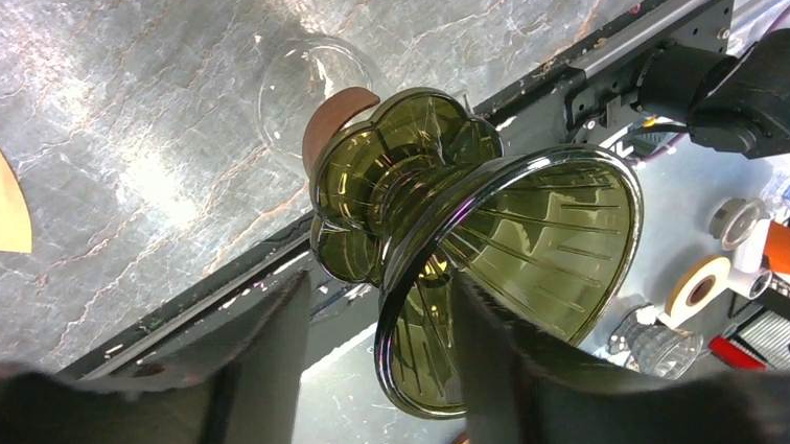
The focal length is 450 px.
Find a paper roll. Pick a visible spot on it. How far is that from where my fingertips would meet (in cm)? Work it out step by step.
Where the fingertips would meet: pixel (380, 279), depth ≈ 14.9 cm
Paper roll: pixel (748, 284), depth ≈ 70.0 cm
Forward = object depth - fingertip depth = 70.0 - 14.9 = 55.1 cm
Right of the fingertips ≈ 57.1 cm
Down from the fingertips ≈ 7.9 cm
Total distance = sqrt(forward^2 + right^2 + down^2) = sqrt(55.1^2 + 57.1^2 + 7.9^2) = 79.7 cm
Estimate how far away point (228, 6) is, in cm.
25.2
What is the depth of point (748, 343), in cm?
363.3
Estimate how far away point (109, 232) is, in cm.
28.5
